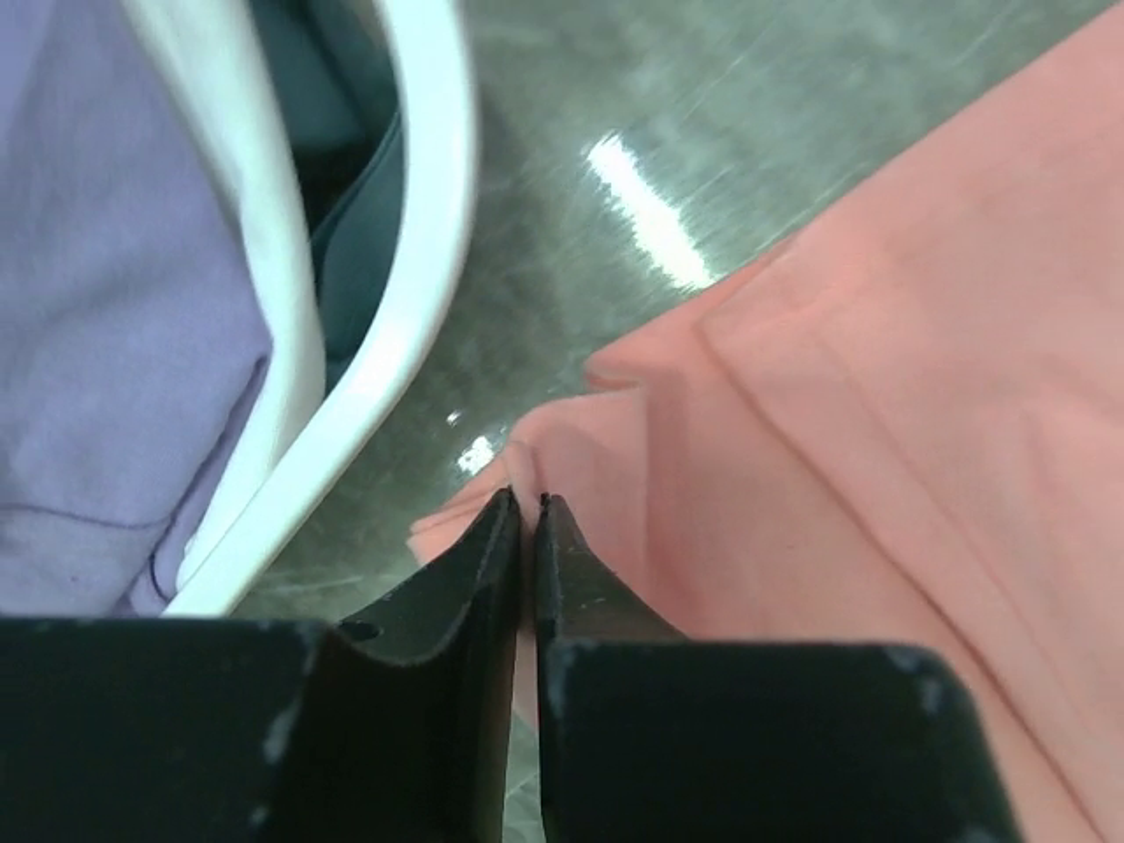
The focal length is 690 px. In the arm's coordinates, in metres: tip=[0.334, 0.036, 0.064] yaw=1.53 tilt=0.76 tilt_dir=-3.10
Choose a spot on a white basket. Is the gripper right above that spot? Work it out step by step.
White basket: at (427, 39)
Going straight down, the gripper lands at: (544, 484)
Error right in the image: about -0.012 m
Error up in the image: about 0.084 m
Image right, in the arm's axes = (cos(yaw), sin(yaw)) = (cos(1.53), sin(1.53)) = (0.041, 0.999)
Image up, in the arm's axes = (-sin(yaw), cos(yaw)) = (-0.999, 0.041)
Move = error right * image right + error up * image up = -0.012 * (0.041, 0.999) + 0.084 * (-0.999, 0.041) = (-0.084, -0.009) m
Target = tip + move = (0.334, 0.036) + (-0.084, -0.009) = (0.250, 0.027) m
Length of the move = sqrt((-0.084)^2 + (-0.009)^2) = 0.084 m
Lined up (within 0.02 m)? 0.084 >= 0.02, so no
